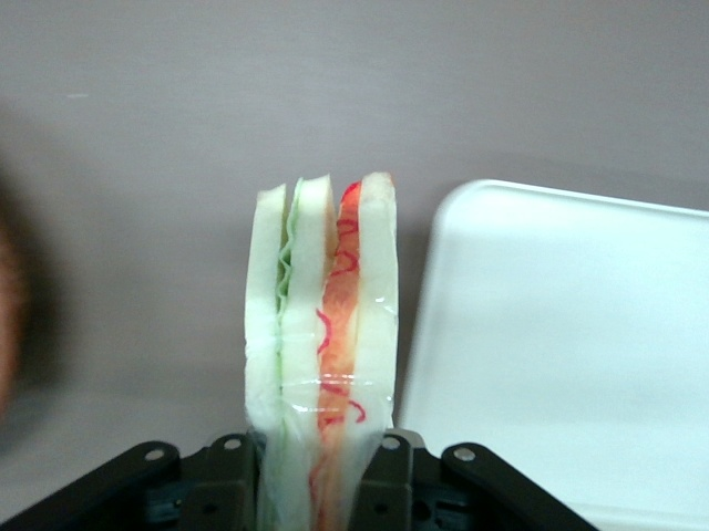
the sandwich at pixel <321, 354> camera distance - 4.7in
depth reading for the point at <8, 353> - 10.0in
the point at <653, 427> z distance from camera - 13.2in
